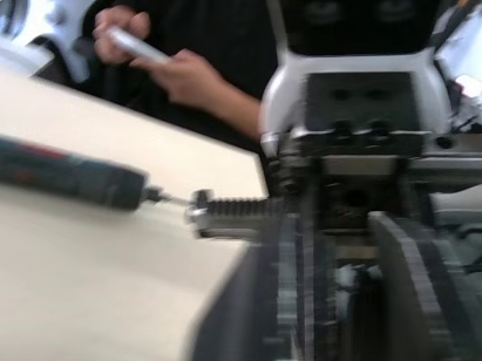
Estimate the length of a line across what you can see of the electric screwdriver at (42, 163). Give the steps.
Actual span ≈ 3.7 cm
Opposite edges: (36, 190), (47, 147)
Span in pixels = √((47 - 36)² + (190 - 147)²) = 44 px
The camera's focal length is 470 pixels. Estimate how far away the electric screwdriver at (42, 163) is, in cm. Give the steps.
Distance from the camera = focal length × actual span / span in pixels = 470 × 3.7 / 44 = 39.5 cm
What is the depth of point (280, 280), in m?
0.073
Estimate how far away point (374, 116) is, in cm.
13.1
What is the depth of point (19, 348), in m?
0.262
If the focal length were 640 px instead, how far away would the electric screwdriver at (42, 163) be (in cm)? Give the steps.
Distance from the camera = focal length × actual span / span in pixels = 640 × 3.7 / 44 = 53.8 cm
